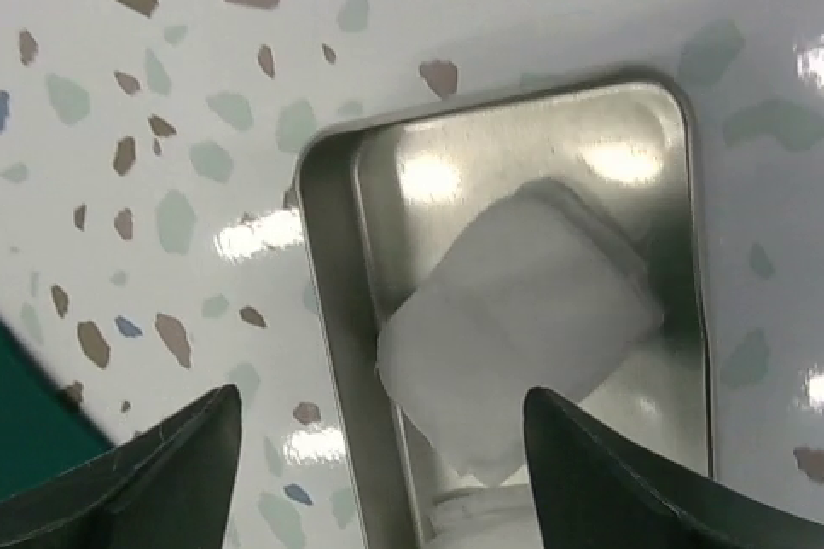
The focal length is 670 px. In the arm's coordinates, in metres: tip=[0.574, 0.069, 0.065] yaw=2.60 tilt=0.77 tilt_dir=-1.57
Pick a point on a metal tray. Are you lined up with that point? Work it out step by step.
Metal tray: pixel (391, 186)
Going straight down, the gripper lands at: (447, 359)
Offset right in the picture ~ -0.017 m
Offset up in the picture ~ 0.046 m
Picture right, in the arm's axes = (cos(yaw), sin(yaw)) = (cos(2.60), sin(2.60)) = (-0.857, 0.516)
Picture up, in the arm's axes = (-sin(yaw), cos(yaw)) = (-0.516, -0.857)
Move = offset right * picture right + offset up * picture up = -0.017 * (-0.857, 0.516) + 0.046 * (-0.516, -0.857) = (-0.009, -0.048) m
New position = tip + move = (0.574, 0.069) + (-0.009, -0.048) = (0.565, 0.021) m
Length of the move = sqrt((-0.009)**2 + (-0.048)**2) = 0.049 m
Lined up (within 0.02 m)? 0.049 >= 0.02, so no
